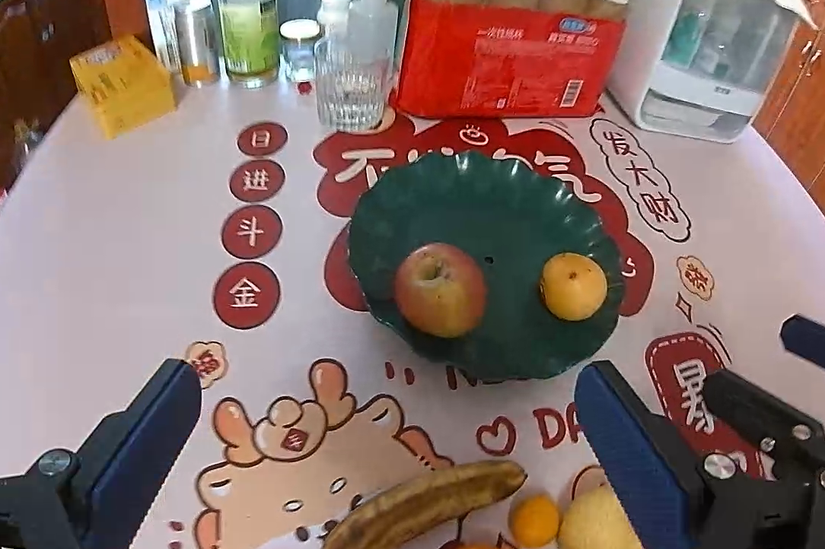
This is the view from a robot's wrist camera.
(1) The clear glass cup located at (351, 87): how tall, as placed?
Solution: About 8.0 centimeters
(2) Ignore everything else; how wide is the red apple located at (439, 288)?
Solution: About 6.7 centimeters
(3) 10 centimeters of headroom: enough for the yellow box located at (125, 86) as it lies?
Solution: Yes
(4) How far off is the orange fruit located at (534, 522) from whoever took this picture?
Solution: About 23.4 centimeters
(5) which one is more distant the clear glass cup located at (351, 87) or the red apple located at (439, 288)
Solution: The clear glass cup
